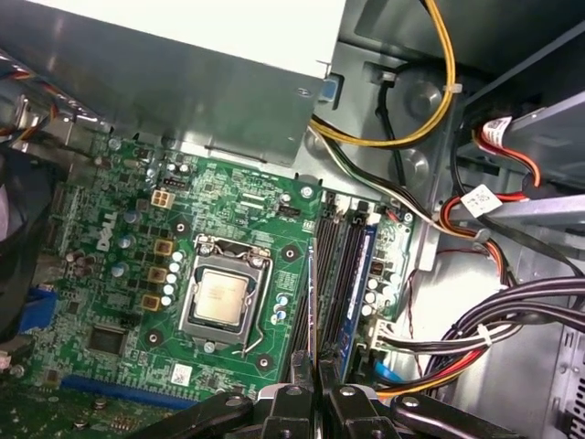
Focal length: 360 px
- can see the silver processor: yes
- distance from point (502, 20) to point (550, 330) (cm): 22.8
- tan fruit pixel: tan fruit not found
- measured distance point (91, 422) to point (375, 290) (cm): 18.4
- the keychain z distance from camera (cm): not found
